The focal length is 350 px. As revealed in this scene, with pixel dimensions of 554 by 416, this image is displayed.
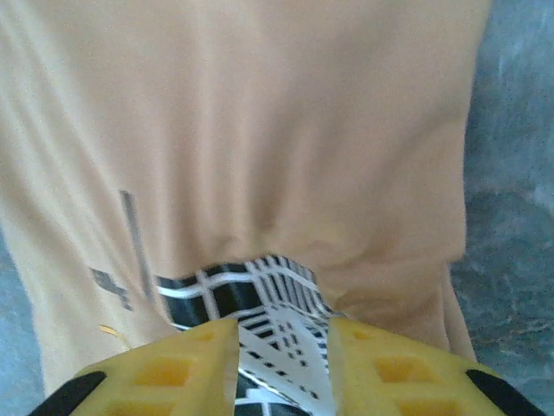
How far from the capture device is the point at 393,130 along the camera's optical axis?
0.274ft

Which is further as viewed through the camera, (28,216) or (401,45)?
(28,216)

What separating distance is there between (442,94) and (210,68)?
6.6 cm

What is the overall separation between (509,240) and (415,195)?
0.083 feet

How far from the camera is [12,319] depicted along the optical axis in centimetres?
22.1

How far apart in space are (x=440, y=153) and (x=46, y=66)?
0.156 metres

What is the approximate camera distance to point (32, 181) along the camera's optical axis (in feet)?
0.545

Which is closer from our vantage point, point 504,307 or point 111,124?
point 504,307

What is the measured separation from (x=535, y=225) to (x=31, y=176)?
7.78 inches

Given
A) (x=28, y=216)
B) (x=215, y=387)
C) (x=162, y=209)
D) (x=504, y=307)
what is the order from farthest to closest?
(x=28, y=216) > (x=162, y=209) > (x=504, y=307) > (x=215, y=387)

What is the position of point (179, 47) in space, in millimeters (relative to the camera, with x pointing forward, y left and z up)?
(109, 31, 51)

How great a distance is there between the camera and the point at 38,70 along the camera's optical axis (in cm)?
14.6

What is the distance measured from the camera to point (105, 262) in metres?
0.161

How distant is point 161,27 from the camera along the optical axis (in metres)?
0.111

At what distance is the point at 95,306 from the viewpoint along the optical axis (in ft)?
0.573

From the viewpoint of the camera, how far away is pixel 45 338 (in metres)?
0.206

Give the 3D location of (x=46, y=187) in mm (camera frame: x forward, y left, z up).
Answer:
(163, 107, 10)

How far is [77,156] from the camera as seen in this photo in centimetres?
14.6

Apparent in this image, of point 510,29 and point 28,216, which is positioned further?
point 28,216

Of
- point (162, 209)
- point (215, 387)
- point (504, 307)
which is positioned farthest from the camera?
point (162, 209)

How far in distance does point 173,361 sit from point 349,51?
7.9cm

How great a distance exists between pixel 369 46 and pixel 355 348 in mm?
68

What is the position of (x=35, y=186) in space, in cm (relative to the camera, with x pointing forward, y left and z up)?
(16.7, 11.5, 1.0)
